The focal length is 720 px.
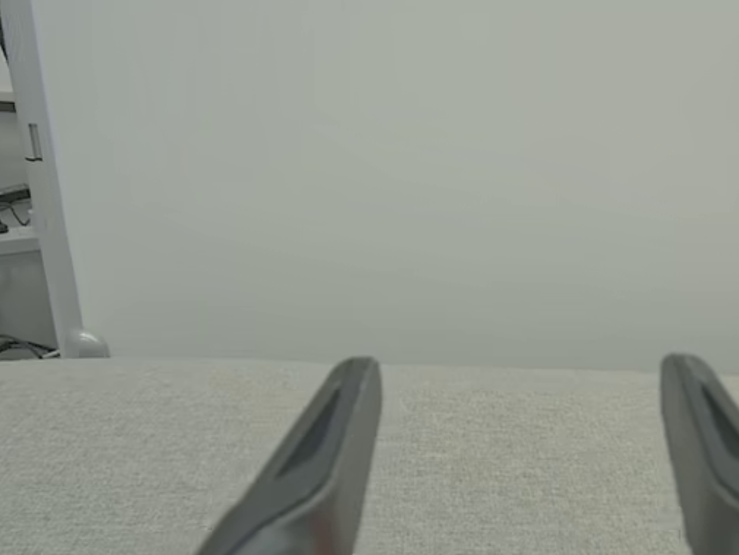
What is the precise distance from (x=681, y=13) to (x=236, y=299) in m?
0.505

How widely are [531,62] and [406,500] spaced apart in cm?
43.2

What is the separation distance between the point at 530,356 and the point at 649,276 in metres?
0.149

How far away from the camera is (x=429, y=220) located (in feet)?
2.302

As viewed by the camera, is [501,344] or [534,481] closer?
[534,481]

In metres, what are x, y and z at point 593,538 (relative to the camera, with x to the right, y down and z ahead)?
(0.105, 0.123, 0.317)

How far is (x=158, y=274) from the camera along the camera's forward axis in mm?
773

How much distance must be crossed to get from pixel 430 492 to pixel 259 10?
470 millimetres

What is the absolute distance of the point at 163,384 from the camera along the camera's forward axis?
0.478m

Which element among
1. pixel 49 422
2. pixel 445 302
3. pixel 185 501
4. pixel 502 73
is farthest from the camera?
pixel 445 302

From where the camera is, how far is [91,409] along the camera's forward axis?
44.9 cm

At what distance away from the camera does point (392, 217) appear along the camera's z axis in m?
0.707

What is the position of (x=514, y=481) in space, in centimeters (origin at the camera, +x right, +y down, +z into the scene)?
(7.5, 10.6, 36.1)

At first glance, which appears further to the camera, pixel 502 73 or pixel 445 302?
pixel 445 302

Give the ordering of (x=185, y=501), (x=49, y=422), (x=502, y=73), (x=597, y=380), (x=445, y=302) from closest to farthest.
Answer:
(x=185, y=501) < (x=49, y=422) < (x=597, y=380) < (x=502, y=73) < (x=445, y=302)

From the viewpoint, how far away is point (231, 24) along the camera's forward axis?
0.664m

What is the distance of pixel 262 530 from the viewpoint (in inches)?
2.97

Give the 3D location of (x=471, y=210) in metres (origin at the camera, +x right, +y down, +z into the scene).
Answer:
(0.100, -0.066, 0.691)

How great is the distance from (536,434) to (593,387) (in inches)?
3.56

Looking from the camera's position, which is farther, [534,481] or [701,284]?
[701,284]

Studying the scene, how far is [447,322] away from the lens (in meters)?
0.741

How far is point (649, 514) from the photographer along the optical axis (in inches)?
13.03

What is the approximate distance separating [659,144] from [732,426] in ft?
2.016
